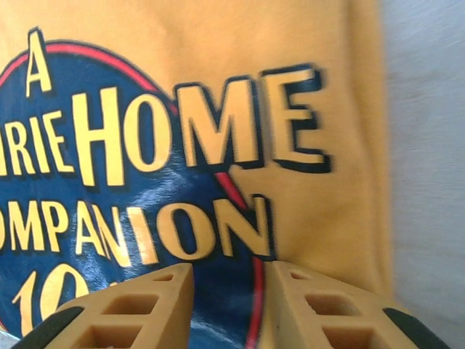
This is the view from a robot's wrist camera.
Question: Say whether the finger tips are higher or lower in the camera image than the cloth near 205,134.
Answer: lower

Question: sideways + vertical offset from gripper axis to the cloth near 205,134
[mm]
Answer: left: 8, then up: 44

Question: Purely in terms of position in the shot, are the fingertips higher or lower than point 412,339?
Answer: higher

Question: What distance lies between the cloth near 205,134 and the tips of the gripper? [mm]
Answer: 47

